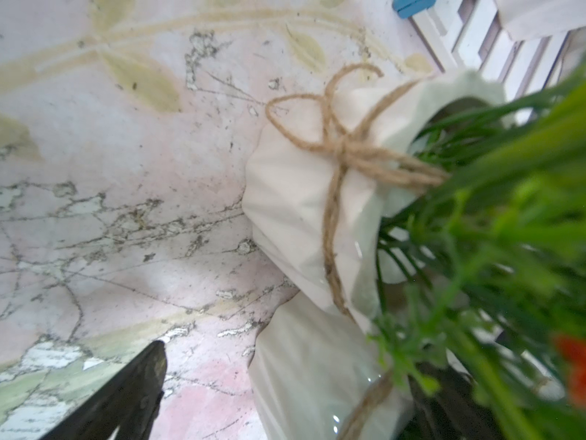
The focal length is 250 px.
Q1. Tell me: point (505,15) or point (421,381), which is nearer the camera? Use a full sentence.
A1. In this photo, of point (505,15) and point (421,381), the one closer to the camera is point (421,381).

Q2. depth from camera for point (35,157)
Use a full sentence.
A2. As far as I can tell, point (35,157) is 8.5 cm from the camera.

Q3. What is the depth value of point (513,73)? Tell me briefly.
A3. The image puts point (513,73) at a depth of 18.3 cm.

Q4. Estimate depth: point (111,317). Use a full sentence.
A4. Seen from the camera, point (111,317) lies at a depth of 10.8 cm.

